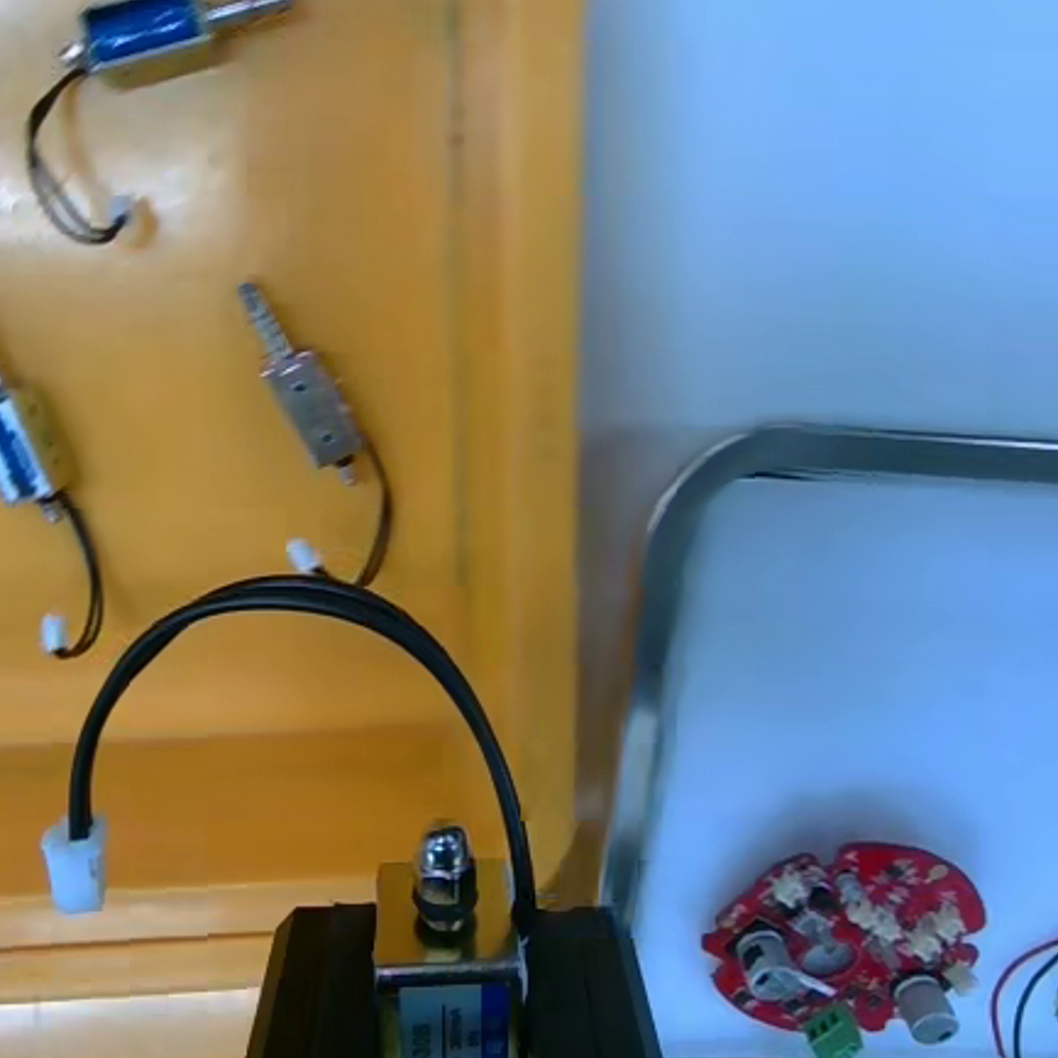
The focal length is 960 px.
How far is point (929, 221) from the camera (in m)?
0.273
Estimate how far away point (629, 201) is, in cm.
26.5
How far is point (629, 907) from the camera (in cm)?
30.5
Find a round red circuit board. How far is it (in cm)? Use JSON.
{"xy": [866, 924], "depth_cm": 30.8}
